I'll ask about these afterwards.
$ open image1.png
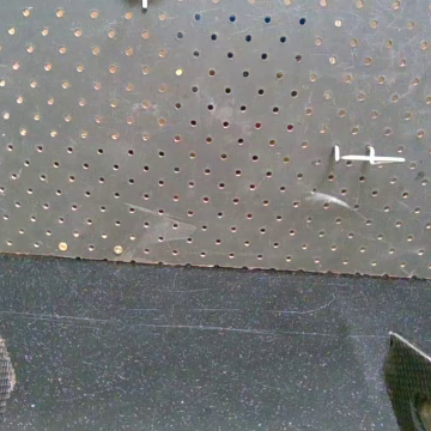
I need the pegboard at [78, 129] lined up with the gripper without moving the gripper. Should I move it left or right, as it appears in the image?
right
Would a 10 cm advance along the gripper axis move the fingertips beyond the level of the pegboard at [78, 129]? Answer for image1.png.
no
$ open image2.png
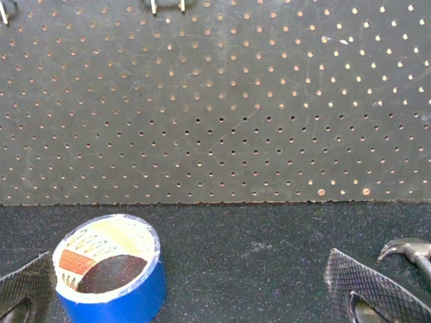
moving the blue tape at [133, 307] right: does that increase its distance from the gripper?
no
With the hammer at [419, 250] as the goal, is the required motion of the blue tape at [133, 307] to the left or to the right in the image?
right
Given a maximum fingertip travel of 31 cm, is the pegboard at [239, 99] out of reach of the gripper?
no
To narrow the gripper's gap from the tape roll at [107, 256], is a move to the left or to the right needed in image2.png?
left
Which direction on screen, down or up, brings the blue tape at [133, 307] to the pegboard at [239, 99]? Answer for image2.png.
up
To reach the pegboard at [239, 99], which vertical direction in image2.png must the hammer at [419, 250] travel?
up
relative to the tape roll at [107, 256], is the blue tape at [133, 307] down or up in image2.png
down
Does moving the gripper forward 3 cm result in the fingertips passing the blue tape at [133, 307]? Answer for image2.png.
no
